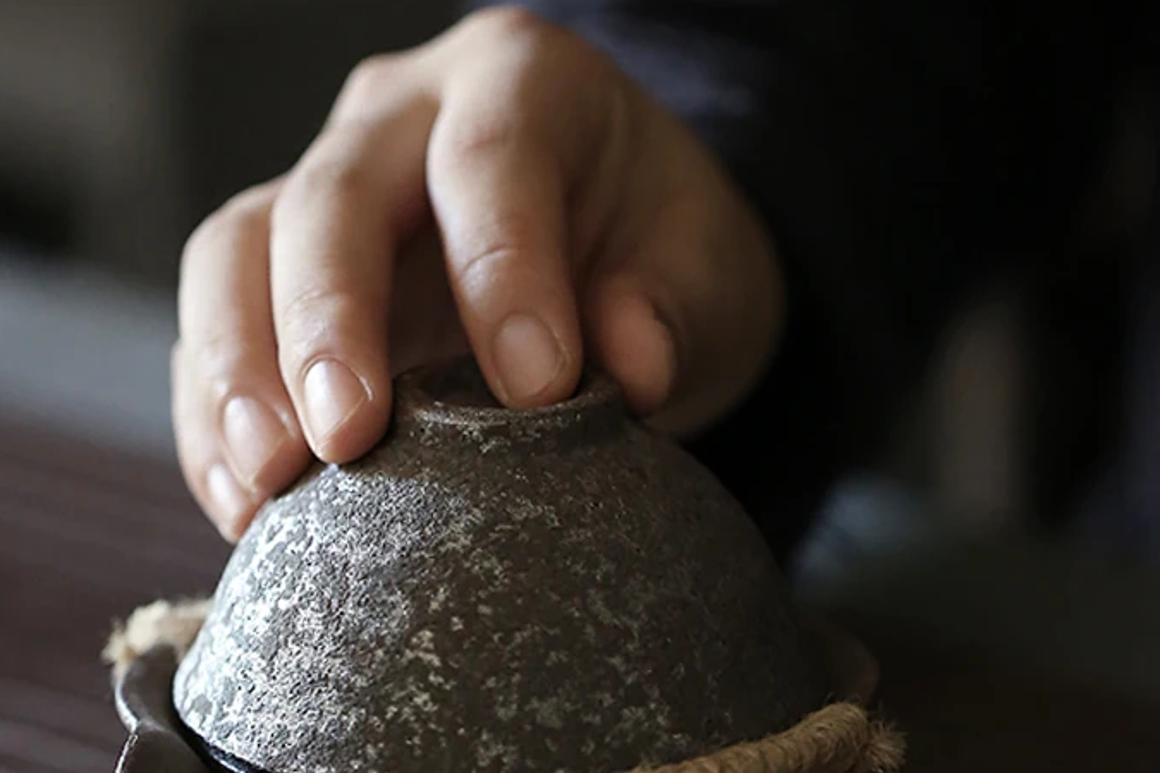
Q: Using depth, how far is the rough textured lid at (495, 605) from the teapot spout at (165, 770)? I need it in cm.
A: As the crow flies, the rough textured lid at (495, 605) to the teapot spout at (165, 770) is 5 cm.
Q: Depth reading at the spot at pixel (298, 643)? I need it in cm.
A: The spot at pixel (298, 643) appears at a camera distance of 47 cm.
Q: Depth to the rough textured lid at (495, 605), please. I need it in cm.
A: Relative to the camera, the rough textured lid at (495, 605) sits at a depth of 47 cm.
Q: What distance separates the teapot spout at (165, 770) from the camera? I need it in cm.
A: The estimated depth of the teapot spout at (165, 770) from the camera is 47 cm.
Q: distance from the spot at pixel (62, 677) to the ceramic teapot at (497, 746)? I need it in cm.
A: The vector from the spot at pixel (62, 677) to the ceramic teapot at (497, 746) has a length of 22 cm.
Q: Can you tell how far the ceramic teapot at (497, 746) is from the camera? I need it in cm.
A: Measured from the camera, the ceramic teapot at (497, 746) is 46 cm away.
Q: What's the depth of the spot at pixel (1080, 701) in this frame? I need it in cm.
A: The camera sees the spot at pixel (1080, 701) at a depth of 63 cm.
Q: Camera-to-spot at pixel (62, 677) range? I need it in cm.
A: Relative to the camera, the spot at pixel (62, 677) sits at a depth of 66 cm.
